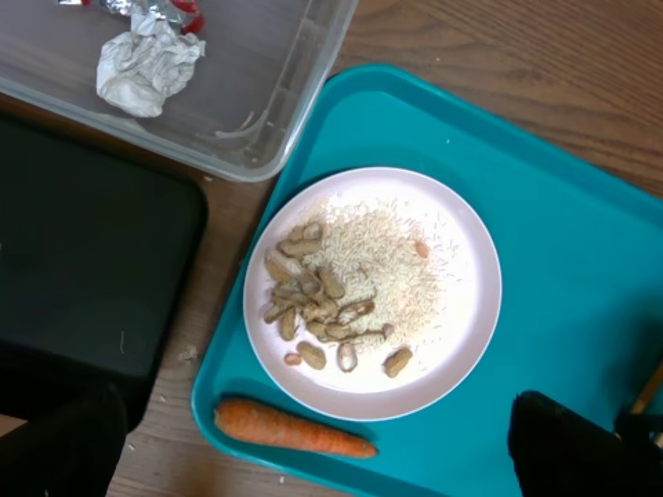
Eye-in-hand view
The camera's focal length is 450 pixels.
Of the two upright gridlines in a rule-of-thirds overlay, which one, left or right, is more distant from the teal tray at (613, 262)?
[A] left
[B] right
[A]
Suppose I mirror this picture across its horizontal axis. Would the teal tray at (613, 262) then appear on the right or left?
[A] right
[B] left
[A]
